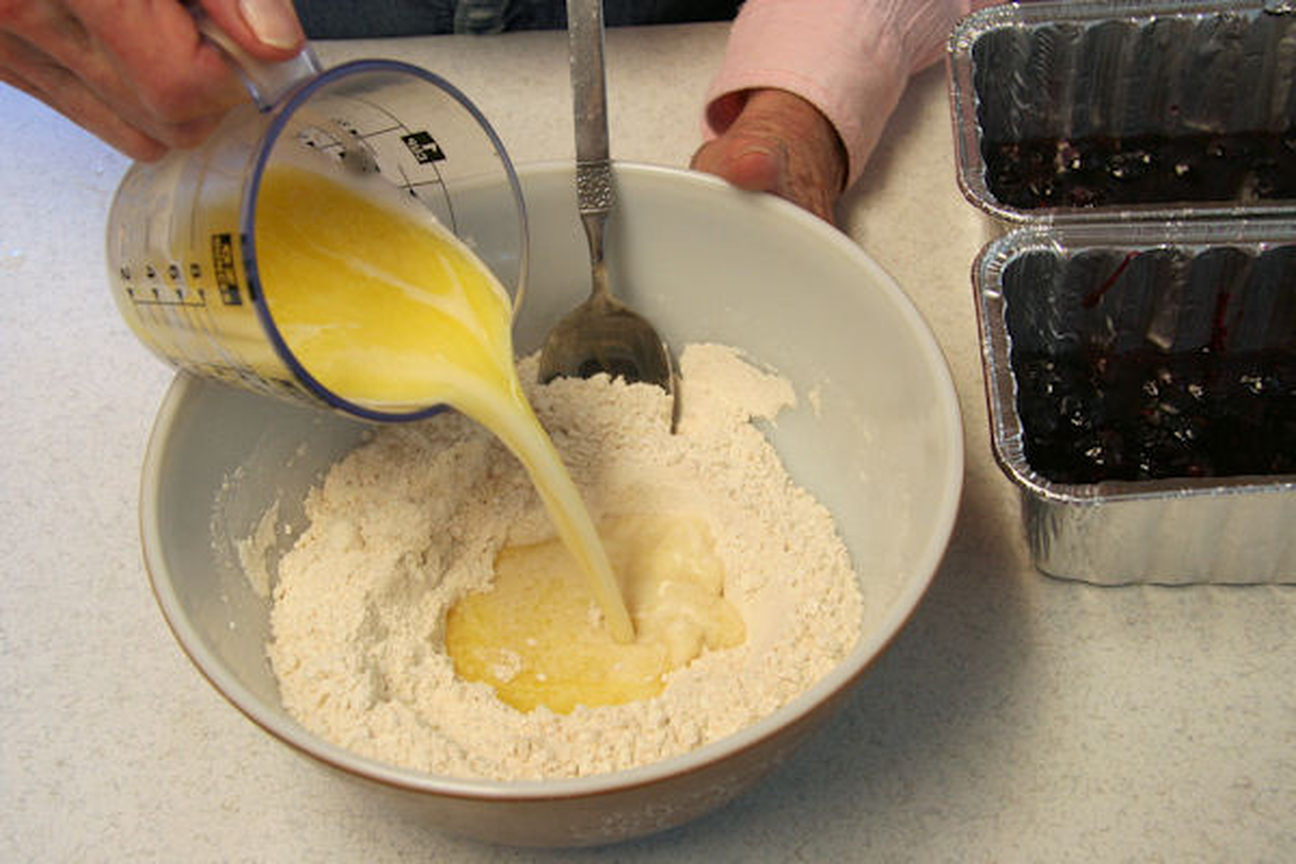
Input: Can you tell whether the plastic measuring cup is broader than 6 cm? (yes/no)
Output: Yes.
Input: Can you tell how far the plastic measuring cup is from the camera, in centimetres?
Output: 42.5
